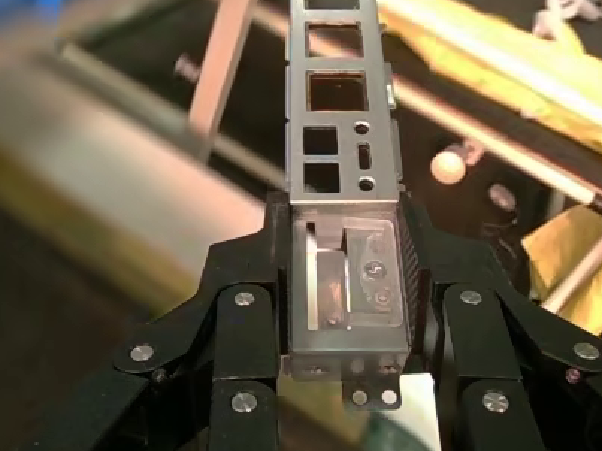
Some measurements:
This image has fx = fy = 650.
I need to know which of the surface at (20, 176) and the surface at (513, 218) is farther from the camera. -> surface at (513, 218)
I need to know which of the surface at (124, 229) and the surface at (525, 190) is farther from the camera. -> surface at (525, 190)
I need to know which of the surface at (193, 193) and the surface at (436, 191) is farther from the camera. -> surface at (436, 191)
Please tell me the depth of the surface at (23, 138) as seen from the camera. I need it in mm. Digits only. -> 483
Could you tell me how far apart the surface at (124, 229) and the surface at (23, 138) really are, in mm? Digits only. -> 105
